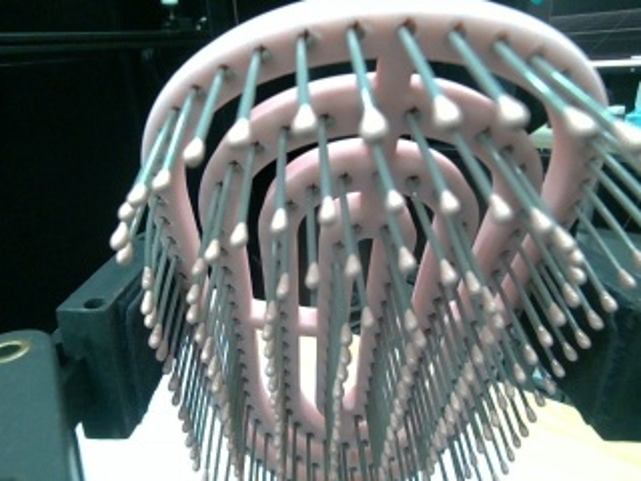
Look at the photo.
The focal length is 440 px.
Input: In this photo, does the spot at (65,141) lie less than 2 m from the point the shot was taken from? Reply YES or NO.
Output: YES
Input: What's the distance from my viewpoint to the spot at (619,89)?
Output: 1.23 m
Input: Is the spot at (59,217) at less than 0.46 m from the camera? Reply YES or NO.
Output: NO
